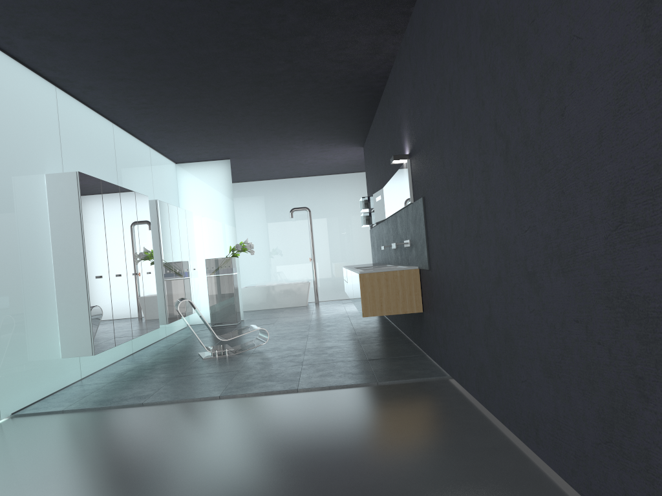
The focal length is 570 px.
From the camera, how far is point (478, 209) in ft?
13.7

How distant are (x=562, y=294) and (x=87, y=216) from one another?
5909mm

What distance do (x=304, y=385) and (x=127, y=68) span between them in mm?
4365

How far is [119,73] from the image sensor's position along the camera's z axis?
7.10 meters

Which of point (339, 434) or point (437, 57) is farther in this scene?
point (437, 57)

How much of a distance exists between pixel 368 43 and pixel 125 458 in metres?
5.21

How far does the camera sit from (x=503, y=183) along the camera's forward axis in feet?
11.7

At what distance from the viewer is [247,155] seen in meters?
13.1

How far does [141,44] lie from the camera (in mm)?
6264

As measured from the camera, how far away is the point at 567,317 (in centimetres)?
279

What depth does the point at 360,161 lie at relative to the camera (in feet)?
50.4

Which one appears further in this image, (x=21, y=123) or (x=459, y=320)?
(x=21, y=123)

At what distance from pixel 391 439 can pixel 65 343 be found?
460 cm

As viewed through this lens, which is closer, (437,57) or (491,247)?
(491,247)

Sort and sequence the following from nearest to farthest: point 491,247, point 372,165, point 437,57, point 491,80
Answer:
point 491,80 → point 491,247 → point 437,57 → point 372,165

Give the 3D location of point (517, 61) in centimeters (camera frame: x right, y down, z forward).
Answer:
(103, -110, 316)

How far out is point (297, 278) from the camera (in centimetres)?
1720

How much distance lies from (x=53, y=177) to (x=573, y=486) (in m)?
6.38

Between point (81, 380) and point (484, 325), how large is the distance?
5.33 metres

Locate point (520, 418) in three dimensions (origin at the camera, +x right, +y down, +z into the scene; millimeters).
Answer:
(1203, 1005, 3635)

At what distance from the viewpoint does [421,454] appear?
3652mm

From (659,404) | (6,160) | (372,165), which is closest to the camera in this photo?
(659,404)

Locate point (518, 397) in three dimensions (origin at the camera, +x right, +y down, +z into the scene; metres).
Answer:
(1.19, 0.87, 3.64)
